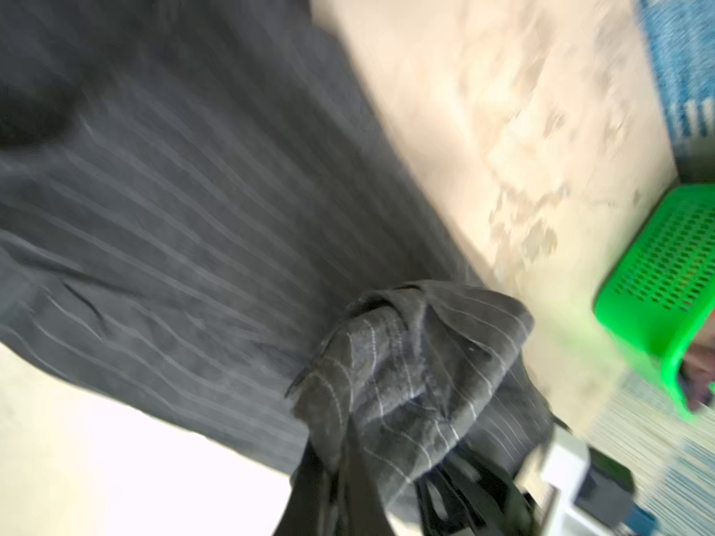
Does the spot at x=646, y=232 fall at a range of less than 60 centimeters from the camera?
Yes.

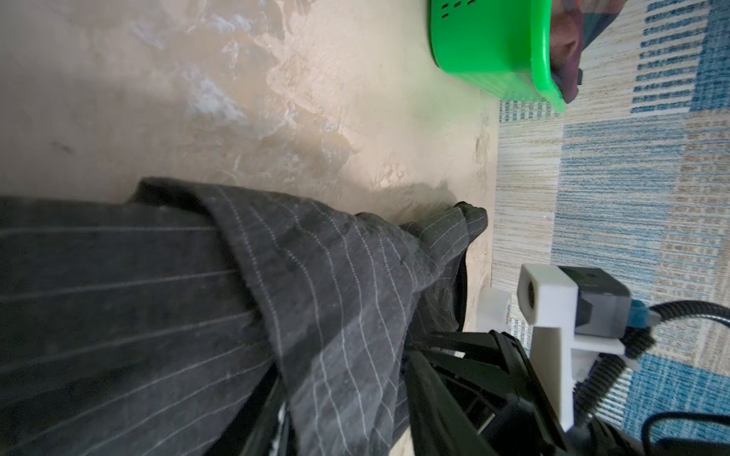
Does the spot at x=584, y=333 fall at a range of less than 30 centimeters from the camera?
Yes.

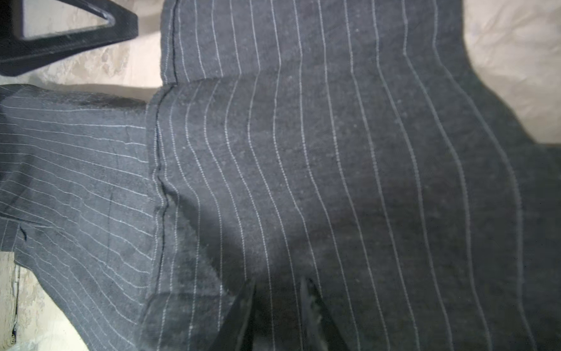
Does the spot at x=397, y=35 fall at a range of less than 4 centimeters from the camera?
No.

